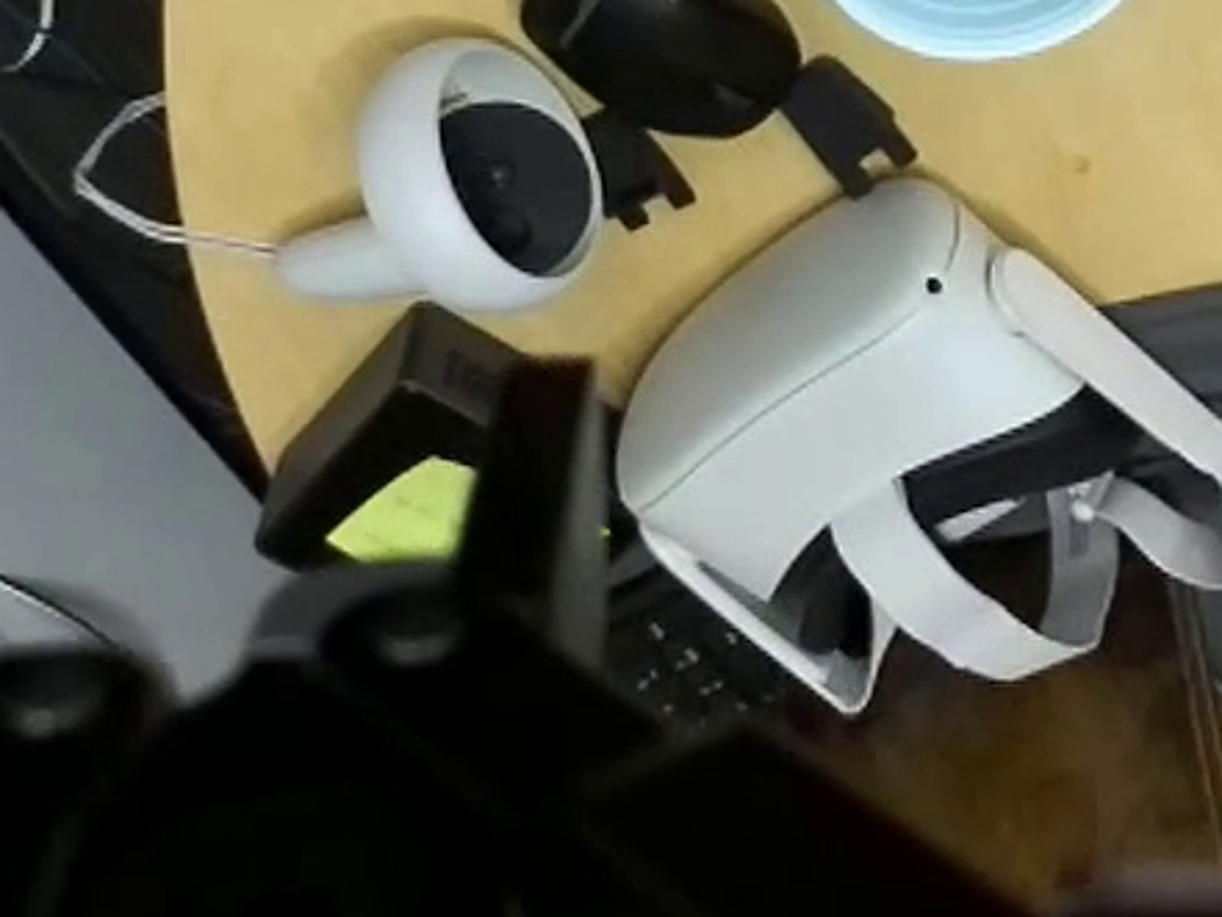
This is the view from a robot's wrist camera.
If the arm must stay on the far side of the white VR headset from the black mouse, which side of the white VR headset should it be on, left or right?
A. right
B. left
A
Would someone be mistaken to describe the white VR headset as bigger than the black mouse?
A. yes
B. no
B
Were the photo reflected across its horizontal midline, where would the white VR headset end up, right or left?
A. left
B. right
B
If I'm setting the white VR headset down, will it need more room than the black mouse?
A. no
B. yes
B
A horizontal line sweeps down the photo from the top edge. Which of the black mouse or the white VR headset does it touch first?
A. the white VR headset
B. the black mouse
B
